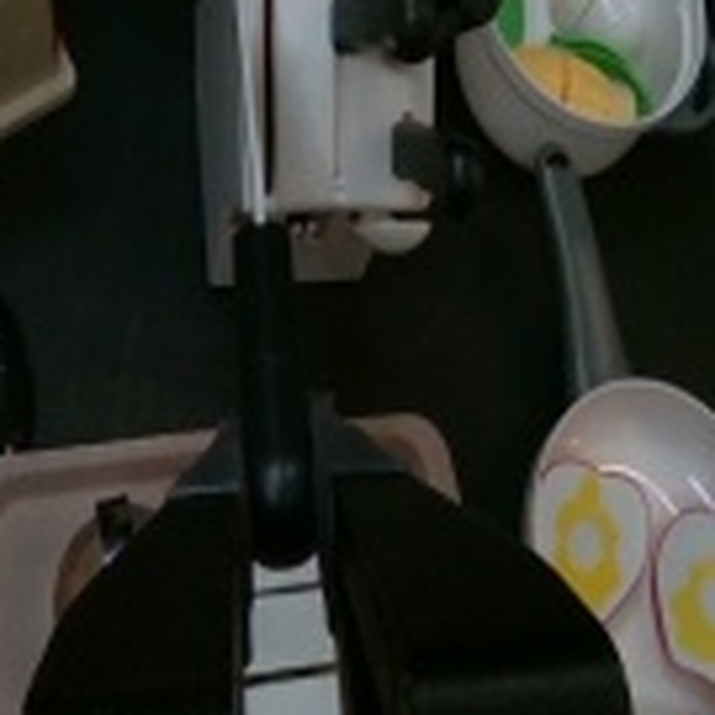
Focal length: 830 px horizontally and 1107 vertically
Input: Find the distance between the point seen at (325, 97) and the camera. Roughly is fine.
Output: 29 cm
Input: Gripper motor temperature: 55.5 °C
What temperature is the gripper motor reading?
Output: The gripper motor is reading 55.5 °C.
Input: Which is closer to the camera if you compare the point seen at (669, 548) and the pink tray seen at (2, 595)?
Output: the pink tray
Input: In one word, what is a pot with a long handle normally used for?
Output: Cooking
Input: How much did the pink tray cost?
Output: Can't tell from the photo.
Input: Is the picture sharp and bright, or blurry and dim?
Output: Blurry and rather dim.
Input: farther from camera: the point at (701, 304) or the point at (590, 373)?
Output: the point at (701, 304)
